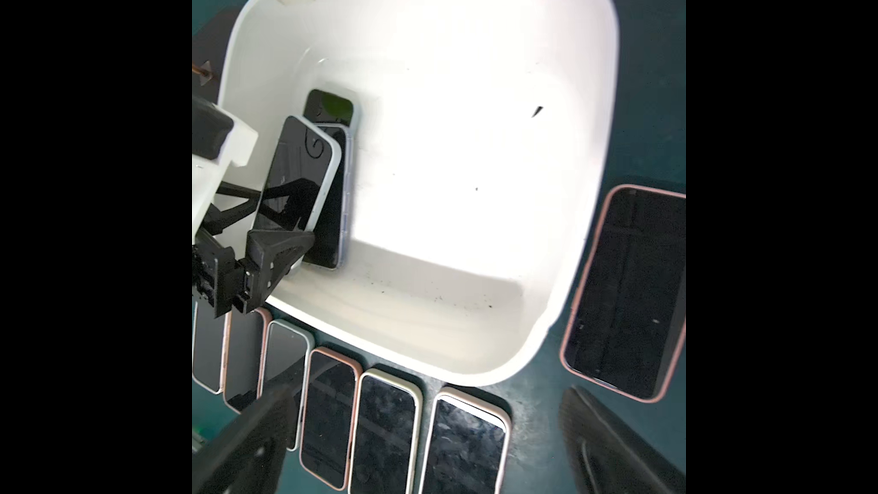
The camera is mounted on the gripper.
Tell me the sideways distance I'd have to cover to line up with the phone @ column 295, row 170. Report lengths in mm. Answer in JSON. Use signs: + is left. {"left_mm": 134}
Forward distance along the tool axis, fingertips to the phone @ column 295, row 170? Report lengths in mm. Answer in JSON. {"estimate_mm": 243}
